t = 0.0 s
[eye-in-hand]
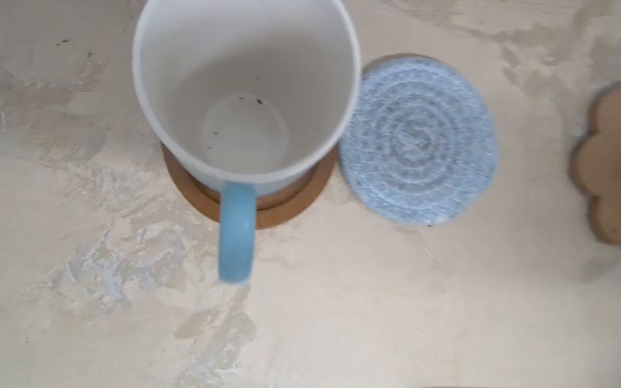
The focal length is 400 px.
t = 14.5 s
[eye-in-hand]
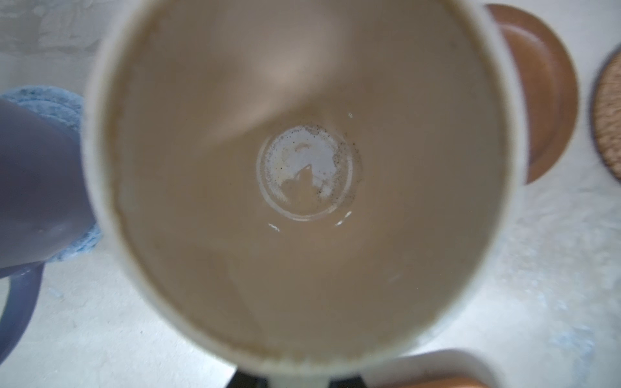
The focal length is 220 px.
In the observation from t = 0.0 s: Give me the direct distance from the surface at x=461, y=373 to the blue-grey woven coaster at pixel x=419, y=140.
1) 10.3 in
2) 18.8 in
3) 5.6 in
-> 3) 5.6 in
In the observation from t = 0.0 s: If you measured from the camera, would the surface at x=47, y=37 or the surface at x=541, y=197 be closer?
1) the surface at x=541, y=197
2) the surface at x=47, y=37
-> 2) the surface at x=47, y=37
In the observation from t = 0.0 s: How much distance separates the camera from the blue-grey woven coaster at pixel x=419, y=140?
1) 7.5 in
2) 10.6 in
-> 2) 10.6 in
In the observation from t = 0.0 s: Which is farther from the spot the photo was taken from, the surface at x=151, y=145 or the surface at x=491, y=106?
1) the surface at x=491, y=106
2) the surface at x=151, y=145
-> 1) the surface at x=491, y=106
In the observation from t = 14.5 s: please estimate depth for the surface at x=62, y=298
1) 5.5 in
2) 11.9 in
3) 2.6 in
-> 1) 5.5 in
